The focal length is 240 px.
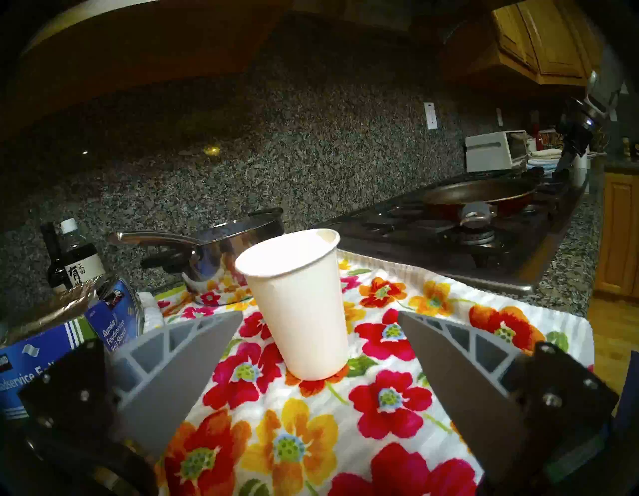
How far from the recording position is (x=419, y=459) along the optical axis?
11.3 centimetres

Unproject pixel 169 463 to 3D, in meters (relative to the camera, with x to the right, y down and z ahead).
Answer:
(-0.103, 0.147, 0.131)

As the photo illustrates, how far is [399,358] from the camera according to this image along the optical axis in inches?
7.55

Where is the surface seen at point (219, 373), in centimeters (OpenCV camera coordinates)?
(-9.4, 11.8, 21.7)

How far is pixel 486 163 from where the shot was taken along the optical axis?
1039 mm

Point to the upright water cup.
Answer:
(297,304)

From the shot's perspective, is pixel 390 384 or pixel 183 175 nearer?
pixel 390 384

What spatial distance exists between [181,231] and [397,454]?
1.906ft

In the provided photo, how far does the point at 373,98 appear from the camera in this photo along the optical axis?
2.573 feet

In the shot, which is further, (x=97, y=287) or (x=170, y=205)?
(x=170, y=205)

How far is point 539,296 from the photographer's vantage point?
0.694ft

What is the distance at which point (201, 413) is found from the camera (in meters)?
0.17

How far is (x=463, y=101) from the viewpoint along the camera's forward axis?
107.7cm

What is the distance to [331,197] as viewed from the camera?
0.75 metres

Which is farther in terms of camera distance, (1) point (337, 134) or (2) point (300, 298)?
(1) point (337, 134)

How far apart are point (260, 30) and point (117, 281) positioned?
0.52 m

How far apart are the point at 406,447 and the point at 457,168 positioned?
49.71 inches

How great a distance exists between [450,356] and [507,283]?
0.760 feet
